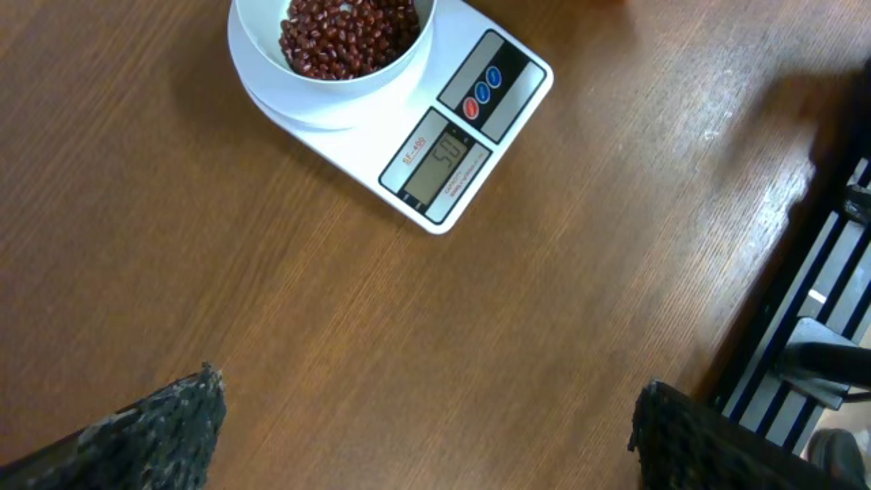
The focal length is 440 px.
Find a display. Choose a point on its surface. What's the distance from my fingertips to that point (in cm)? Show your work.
Where the fingertips would meet: pixel (432, 402), depth ≈ 9.5 cm
Display: pixel (445, 155), depth ≈ 31.9 cm
Forward = object depth - fingertip depth = 31.9 - 9.5 = 22.4 cm
Right of the fingertips ≈ 0.7 cm
Down from the fingertips ≈ -9.9 cm
Straight-line distance = sqrt(forward^2 + right^2 + down^2) = sqrt(22.4^2 + 0.7^2 + (-9.9)^2) = 24.5 cm
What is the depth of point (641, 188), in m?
0.34
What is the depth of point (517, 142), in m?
0.34
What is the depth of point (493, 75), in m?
0.32
